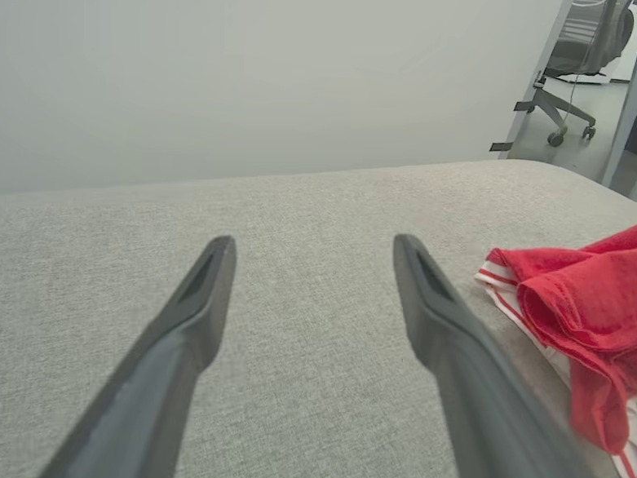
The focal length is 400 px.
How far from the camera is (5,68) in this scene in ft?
1.518

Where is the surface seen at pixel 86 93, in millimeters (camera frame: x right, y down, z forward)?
(-317, -200, 516)

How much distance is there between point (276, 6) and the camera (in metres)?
0.544

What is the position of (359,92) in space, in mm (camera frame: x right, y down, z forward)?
(71, -253, 677)

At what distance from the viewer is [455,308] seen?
0.082 metres

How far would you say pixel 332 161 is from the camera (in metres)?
0.739

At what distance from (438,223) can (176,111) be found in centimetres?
41.7

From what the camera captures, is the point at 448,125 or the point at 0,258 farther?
the point at 448,125

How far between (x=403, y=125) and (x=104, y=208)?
22.67 inches

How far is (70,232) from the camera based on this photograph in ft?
0.974

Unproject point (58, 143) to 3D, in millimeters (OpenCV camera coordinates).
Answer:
(-369, -137, 537)

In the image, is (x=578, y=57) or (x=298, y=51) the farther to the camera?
(x=578, y=57)

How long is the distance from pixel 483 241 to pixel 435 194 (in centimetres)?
9.6

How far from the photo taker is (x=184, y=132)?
1.965ft

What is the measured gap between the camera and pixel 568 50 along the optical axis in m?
1.662

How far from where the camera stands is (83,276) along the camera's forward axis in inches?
10.12

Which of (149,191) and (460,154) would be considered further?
(460,154)

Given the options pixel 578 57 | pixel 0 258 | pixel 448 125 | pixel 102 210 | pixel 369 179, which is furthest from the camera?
pixel 578 57

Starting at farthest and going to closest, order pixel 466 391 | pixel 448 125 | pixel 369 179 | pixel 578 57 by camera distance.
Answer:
pixel 578 57 → pixel 448 125 → pixel 369 179 → pixel 466 391

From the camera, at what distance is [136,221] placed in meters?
0.321

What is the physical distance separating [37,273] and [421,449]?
25.6 cm

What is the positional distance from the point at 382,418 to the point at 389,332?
0.192ft

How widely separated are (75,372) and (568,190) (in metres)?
0.569
